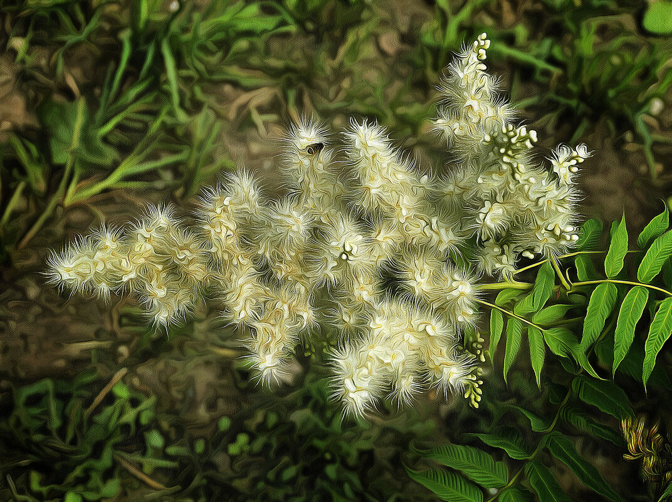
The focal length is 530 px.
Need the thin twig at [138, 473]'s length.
At full length, the thin twig at [138, 473] measures close to 2.8 cm.
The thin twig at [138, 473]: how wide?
The physical width of the thin twig at [138, 473] comes out to 0.4 cm.
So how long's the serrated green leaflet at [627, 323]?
The true length of the serrated green leaflet at [627, 323], not its pixel size, is 3.1 cm.
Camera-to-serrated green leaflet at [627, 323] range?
From the look of it, the serrated green leaflet at [627, 323] is 17.7 cm from the camera.
